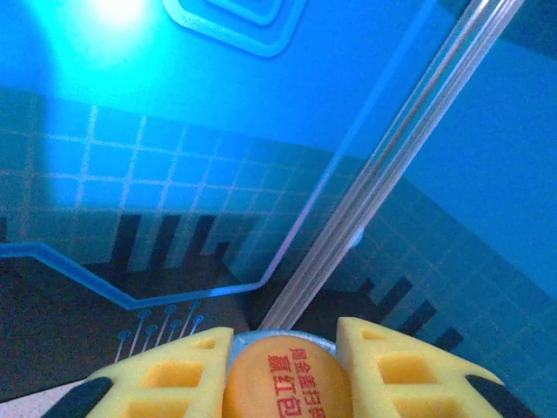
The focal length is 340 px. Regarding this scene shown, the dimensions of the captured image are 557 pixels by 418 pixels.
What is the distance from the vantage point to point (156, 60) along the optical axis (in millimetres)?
258

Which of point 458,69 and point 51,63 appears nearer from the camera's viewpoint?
point 51,63

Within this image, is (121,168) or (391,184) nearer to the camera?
(121,168)

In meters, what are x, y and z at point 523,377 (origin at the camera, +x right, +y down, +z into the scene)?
(0.265, 0.180, 0.367)

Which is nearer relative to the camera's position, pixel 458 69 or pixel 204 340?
pixel 204 340

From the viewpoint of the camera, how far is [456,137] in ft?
1.37

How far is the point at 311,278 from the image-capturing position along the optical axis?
0.57 meters

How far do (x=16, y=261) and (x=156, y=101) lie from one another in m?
0.20

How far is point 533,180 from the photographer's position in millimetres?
361

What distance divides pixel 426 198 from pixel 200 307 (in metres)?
0.36

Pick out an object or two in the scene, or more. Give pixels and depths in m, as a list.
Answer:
- plastic bottle (287,387): 0.071 m

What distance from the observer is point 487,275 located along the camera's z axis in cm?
39.5

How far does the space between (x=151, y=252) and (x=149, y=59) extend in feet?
0.69

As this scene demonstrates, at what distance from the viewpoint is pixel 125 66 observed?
25.0cm

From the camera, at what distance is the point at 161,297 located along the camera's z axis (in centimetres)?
44.7

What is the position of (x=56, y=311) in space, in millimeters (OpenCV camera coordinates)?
(-243, 107, 366)

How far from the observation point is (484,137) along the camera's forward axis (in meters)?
0.40

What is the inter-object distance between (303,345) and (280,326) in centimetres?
58.0
